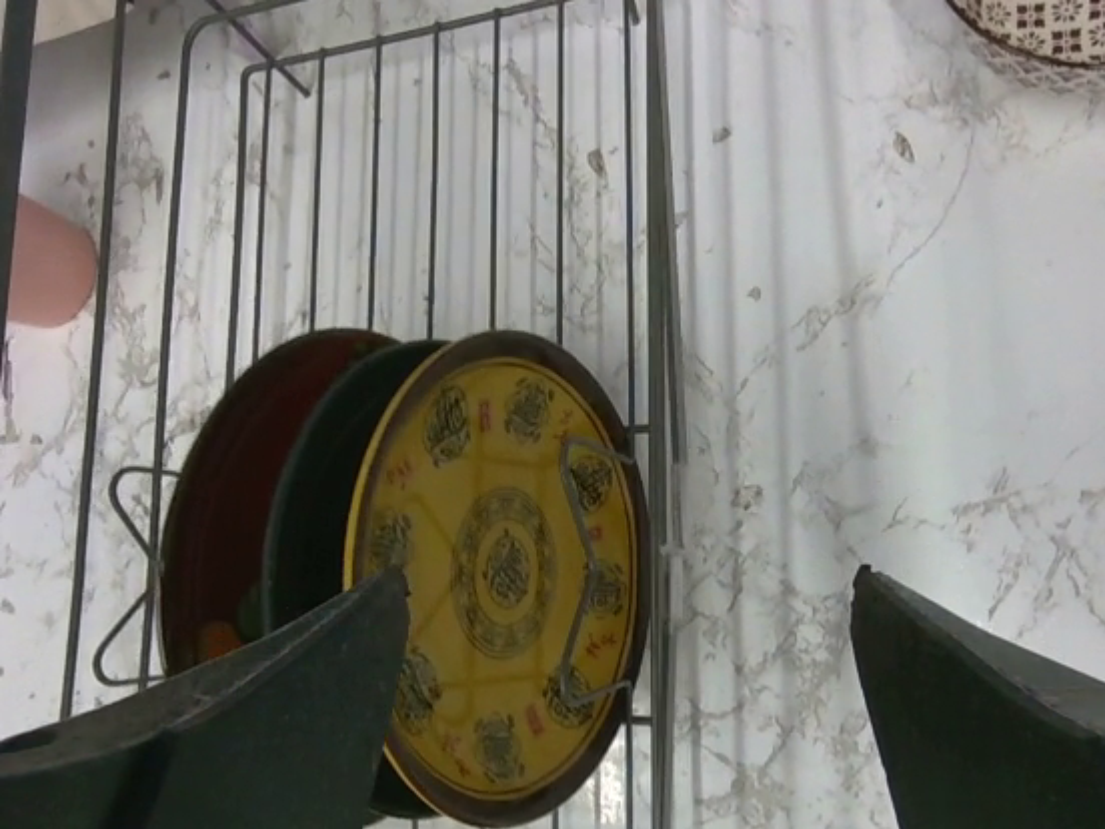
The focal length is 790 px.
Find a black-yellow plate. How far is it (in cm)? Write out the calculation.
Location: (461, 501)
Endpoints: (496, 333), (496, 825)
Span in the image = 825 - 333 = 492 px
Physical span ~ 14.3 cm
Distance = focal length * physical span / span in the image = 790 * 14.3 / 492 = 23.0 cm
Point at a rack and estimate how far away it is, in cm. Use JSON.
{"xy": [447, 179], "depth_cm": 36.5}
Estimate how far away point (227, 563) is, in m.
0.207
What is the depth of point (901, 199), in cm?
30.5
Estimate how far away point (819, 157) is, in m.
0.316
